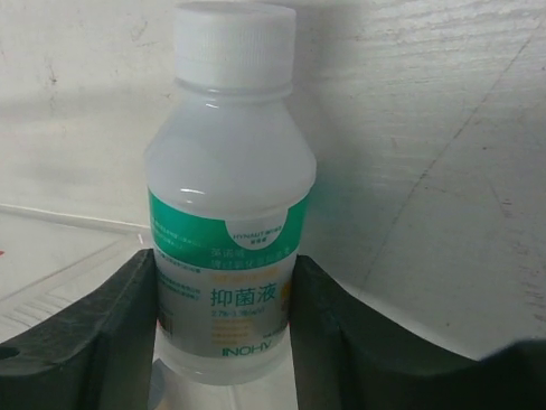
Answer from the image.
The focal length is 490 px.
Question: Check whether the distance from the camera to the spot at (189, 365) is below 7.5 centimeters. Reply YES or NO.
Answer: NO

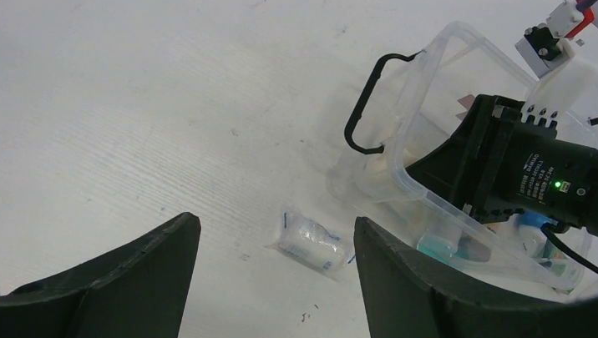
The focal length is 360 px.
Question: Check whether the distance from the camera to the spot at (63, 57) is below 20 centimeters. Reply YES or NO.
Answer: NO

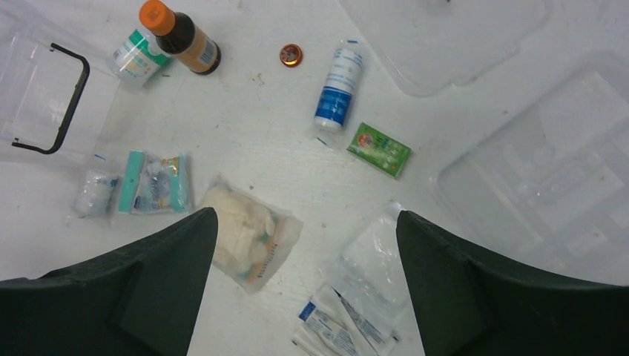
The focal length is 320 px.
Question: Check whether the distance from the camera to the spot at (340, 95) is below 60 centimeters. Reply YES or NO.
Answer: YES

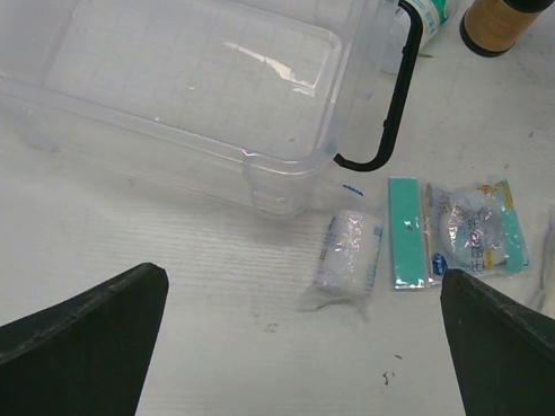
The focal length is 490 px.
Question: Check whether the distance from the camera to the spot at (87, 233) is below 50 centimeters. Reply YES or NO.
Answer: YES

